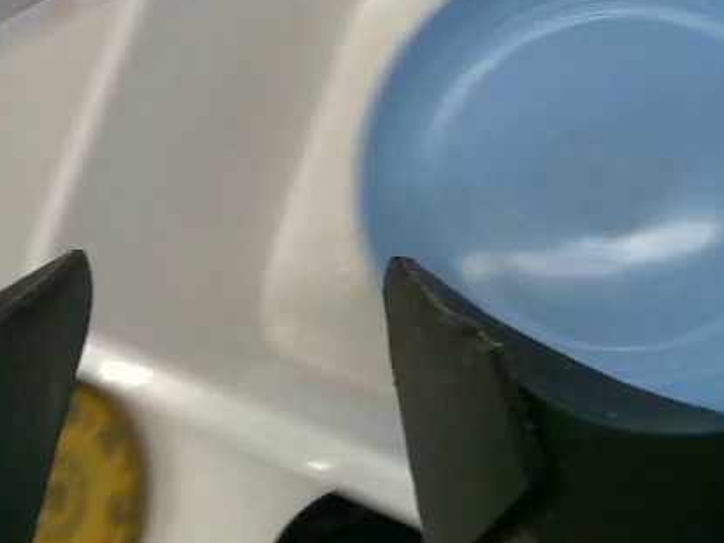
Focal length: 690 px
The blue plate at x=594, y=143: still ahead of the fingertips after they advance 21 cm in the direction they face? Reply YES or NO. NO
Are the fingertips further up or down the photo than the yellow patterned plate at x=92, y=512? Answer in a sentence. The fingertips are further up in the photo.
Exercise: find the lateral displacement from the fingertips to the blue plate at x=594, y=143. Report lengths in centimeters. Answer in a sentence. The left/right displacement of the blue plate at x=594, y=143 relative to the tool tip is 14.0 cm to the right.
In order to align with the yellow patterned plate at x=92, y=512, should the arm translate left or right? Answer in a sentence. In this image, the yellow patterned plate at x=92, y=512 sits on the gripper's left.
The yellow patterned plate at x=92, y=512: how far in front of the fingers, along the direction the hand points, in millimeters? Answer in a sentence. Looking down the gripper's axis, the fingertips are behind the yellow patterned plate at x=92, y=512 by 33 mm.
